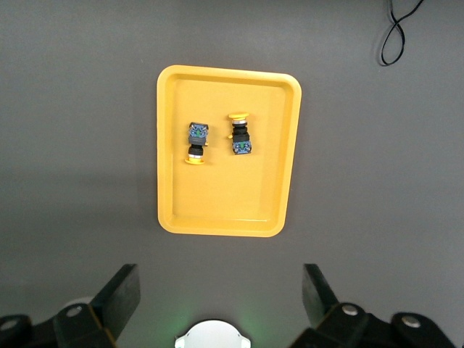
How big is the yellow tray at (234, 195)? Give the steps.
Actual span ~ 33.1 cm
Edge pixels: (221, 234), (230, 70)
Span in pixels = sqrt((230 - 221)**2 + (234 - 70)**2) = 164 px
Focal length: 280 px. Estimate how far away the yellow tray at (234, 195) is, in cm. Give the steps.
Depth = focal length * actual span / span in pixels = 280 * 33.1 / 164 = 56.5 cm
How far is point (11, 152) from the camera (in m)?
0.559
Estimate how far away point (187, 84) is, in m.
0.532
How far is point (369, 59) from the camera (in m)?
0.534
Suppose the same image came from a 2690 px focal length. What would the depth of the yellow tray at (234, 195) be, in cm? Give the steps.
Depth = focal length * actual span / span in pixels = 2690 * 33.1 / 164 = 542.9 cm
